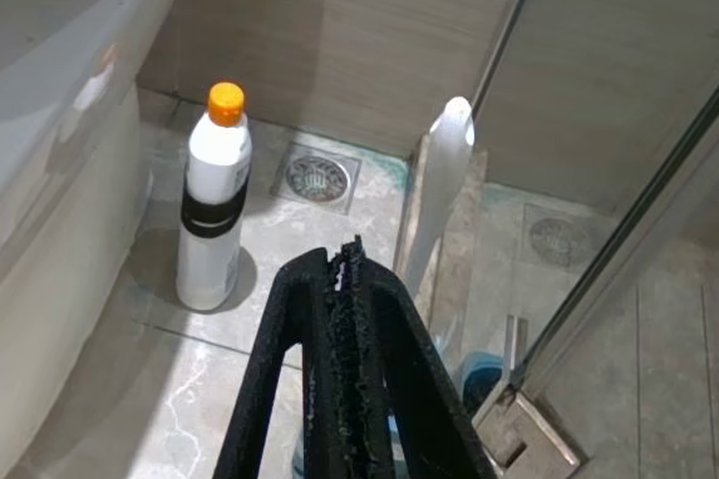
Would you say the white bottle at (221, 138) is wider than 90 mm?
no
